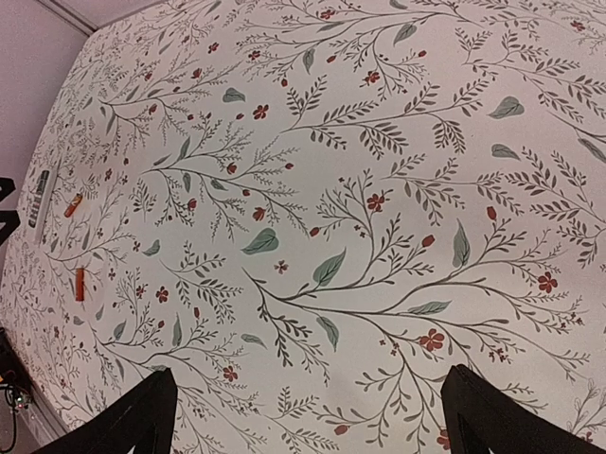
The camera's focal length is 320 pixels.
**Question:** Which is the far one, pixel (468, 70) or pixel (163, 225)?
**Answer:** pixel (163, 225)

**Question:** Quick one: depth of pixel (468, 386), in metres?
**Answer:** 0.080

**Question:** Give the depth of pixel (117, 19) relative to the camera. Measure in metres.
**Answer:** 0.523

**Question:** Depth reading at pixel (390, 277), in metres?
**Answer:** 0.217

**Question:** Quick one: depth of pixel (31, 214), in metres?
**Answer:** 0.440

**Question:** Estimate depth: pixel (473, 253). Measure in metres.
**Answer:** 0.199

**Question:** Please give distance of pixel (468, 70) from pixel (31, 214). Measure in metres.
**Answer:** 0.675

